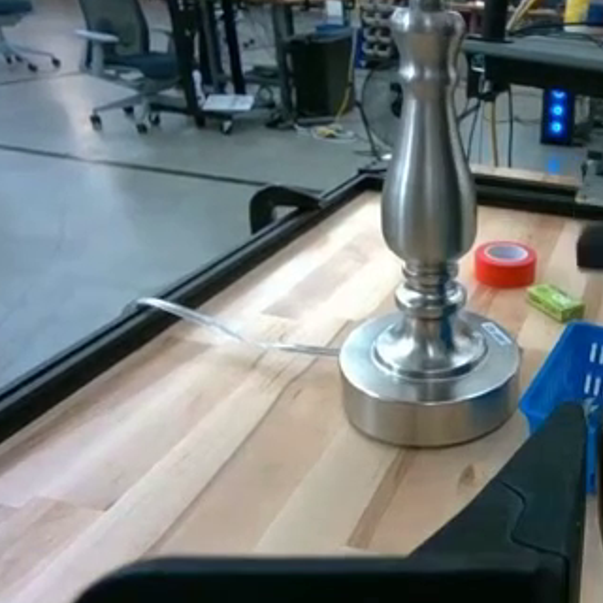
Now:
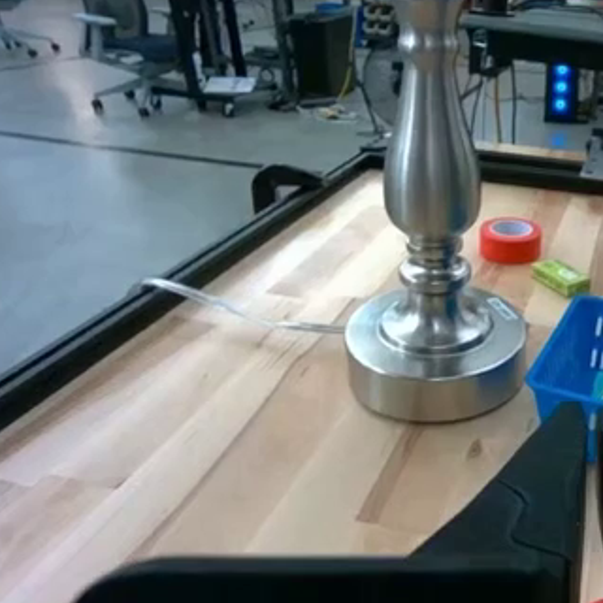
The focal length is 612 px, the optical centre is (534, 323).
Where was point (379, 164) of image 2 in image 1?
[377, 187]
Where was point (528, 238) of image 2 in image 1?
[523, 262]
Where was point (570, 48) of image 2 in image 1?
[565, 74]
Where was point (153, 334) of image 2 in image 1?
[146, 354]
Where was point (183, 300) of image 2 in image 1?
[178, 320]
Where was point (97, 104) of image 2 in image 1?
[95, 119]
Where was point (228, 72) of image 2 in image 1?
[228, 90]
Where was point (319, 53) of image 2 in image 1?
[318, 73]
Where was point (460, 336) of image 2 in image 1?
[454, 360]
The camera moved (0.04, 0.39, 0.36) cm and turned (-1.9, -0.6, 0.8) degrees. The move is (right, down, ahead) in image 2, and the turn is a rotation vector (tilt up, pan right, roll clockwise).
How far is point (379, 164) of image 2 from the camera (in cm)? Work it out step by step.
In image 1: (377, 187)
Lens distortion: small
Without the rotation = (377, 187) rotated by (1.9, 0.6, -0.8) degrees = (381, 168)
Parallax in y = 168 - 164 = 4 px, too small to triangulate
Depth by eye: about 80.2 cm
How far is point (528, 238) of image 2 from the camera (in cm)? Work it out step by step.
In image 1: (523, 262)
Lens distortion: small
Without the rotation = (523, 262) rotated by (1.9, 0.6, -0.8) degrees = (528, 242)
Parallax in y = 242 - 238 = 4 px, too small to triangulate
Depth by eye: about 59.8 cm
